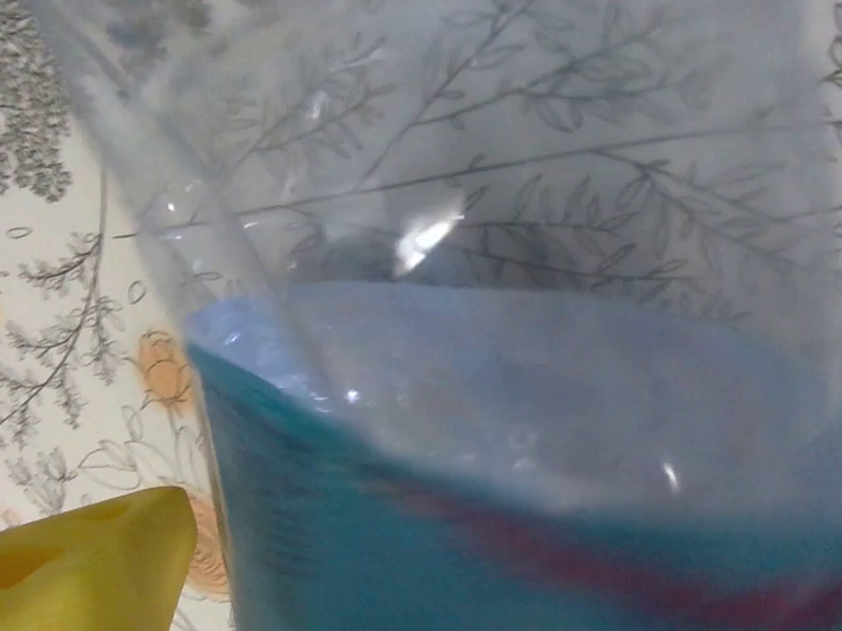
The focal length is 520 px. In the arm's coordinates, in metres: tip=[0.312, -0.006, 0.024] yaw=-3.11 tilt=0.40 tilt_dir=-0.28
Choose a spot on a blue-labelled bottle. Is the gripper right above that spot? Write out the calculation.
Blue-labelled bottle: pixel (500, 500)
Where the gripper would land: (453, 472)
Offset right in the image: about 0.010 m
Offset up in the image: about -0.005 m
Image right, in the arm's axes = (cos(yaw), sin(yaw)) = (cos(-3.11), sin(-3.11)) = (-1.000, -0.032)
Image up, in the arm's axes = (-sin(yaw), cos(yaw)) = (0.032, -1.000)
Move = offset right * image right + offset up * image up = 0.010 * (-1.000, -0.032) + (-0.005) * (0.032, -1.000) = (-0.010, 0.005) m
Goal = tip + move = (0.312, -0.006) + (-0.010, 0.005) = (0.302, -0.001) m
Length of the move = sqrt((-0.010)^2 + 0.005^2) = 0.011 m
Lined up (within 0.02 m)? 0.011 < 0.02, so yes
